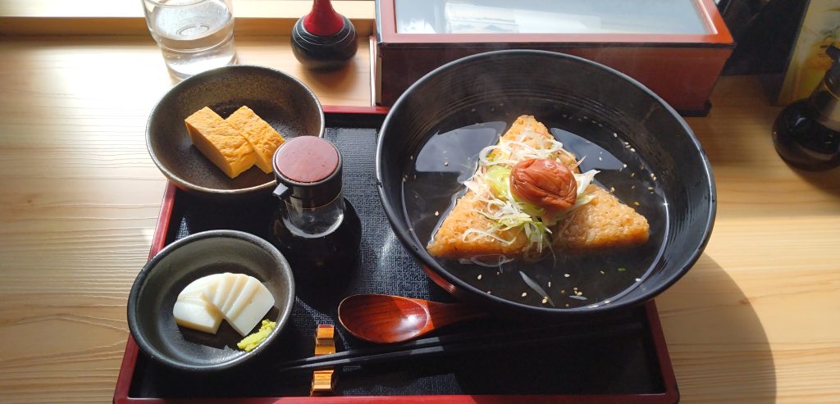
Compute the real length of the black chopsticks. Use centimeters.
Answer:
From one end to the other, the black chopsticks is roughly 20.3 centimeters.
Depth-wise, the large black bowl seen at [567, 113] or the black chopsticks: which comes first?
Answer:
Between the large black bowl seen at [567, 113] and the black chopsticks, the lens is nearest to the black chopsticks.
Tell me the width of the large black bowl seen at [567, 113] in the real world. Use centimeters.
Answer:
The width of the large black bowl seen at [567, 113] is 20.9 centimeters.
